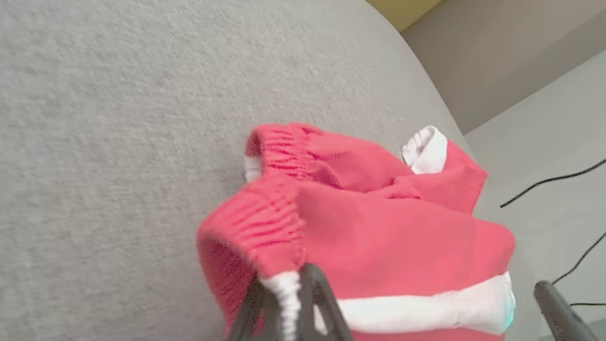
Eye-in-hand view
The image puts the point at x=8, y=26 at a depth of 144 millimetres.
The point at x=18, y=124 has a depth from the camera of 128 millimetres.
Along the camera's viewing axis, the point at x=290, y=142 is 176 millimetres out.
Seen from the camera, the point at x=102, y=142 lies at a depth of 147 millimetres.
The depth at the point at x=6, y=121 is 126 millimetres.
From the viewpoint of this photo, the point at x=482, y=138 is 1113 millimetres away.
